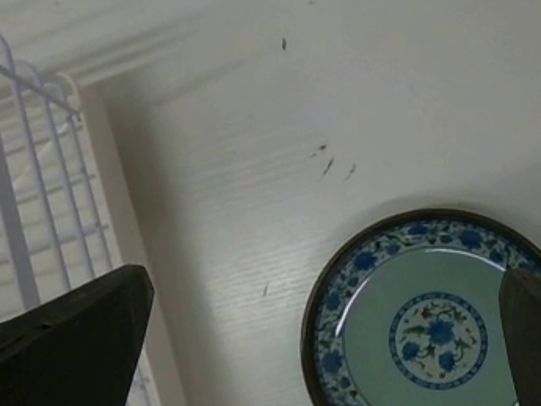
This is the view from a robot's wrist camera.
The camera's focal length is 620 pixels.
**Robot, is the blue-patterned plate seen at x=403, y=353 under 33 centimetres from your finger tips?
A) No
B) Yes**
B

